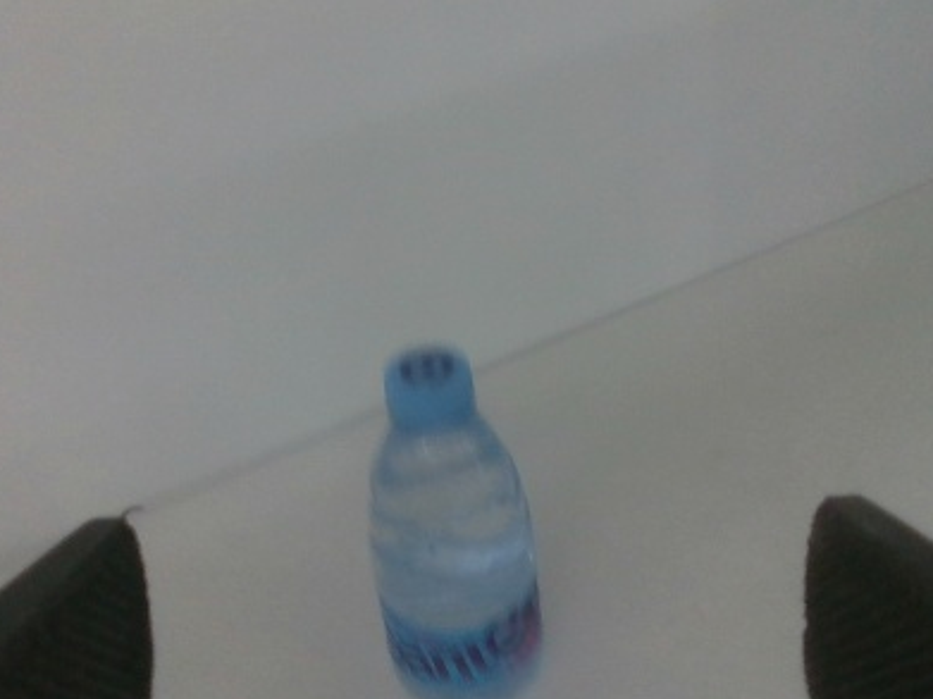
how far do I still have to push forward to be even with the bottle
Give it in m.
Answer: 0.224
